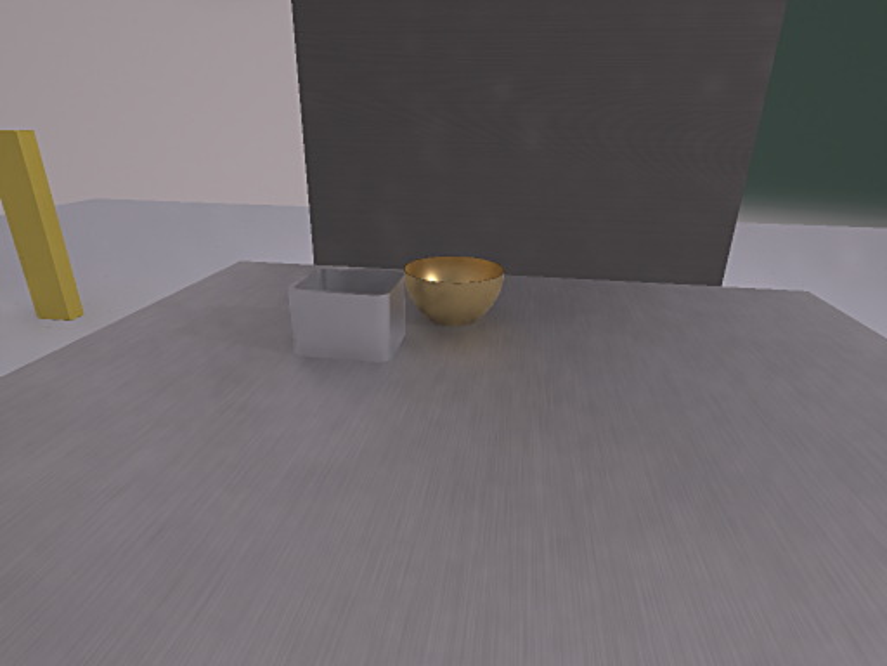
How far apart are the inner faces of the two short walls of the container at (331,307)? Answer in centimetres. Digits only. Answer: 8.7
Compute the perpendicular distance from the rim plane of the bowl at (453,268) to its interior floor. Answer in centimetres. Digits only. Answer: 4.9
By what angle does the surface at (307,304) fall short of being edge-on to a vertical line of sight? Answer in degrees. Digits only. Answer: 0
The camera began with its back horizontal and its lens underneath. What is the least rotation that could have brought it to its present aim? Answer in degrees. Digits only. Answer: 67
